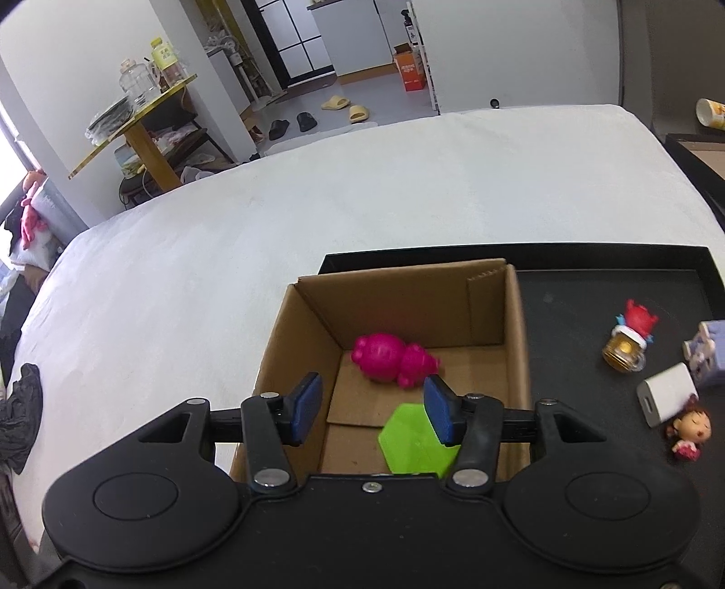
Comparing how far the spot at pixel (156, 113) and the spot at pixel (317, 463) are from the camera, the nearer is the spot at pixel (317, 463).
The spot at pixel (534, 312) has a depth from the camera of 26.2 cm.
Seen from the camera, the spot at pixel (142, 213) lies at a depth of 74.7 cm.
Along the camera's viewing axis, the spot at pixel (567, 98) is 108.9 cm out.
The photo places the spot at pixel (286, 108) at a depth of 218.0 cm.
The distance of the spot at pixel (646, 437) from the spot at pixel (156, 113) is about 184.9 cm.
Seen from the camera, the spot at pixel (646, 437) lies at a depth of 17.1 cm.
In the real scene, the spot at pixel (317, 463) and the spot at pixel (567, 98) are separated by 157.6 cm, point to point.
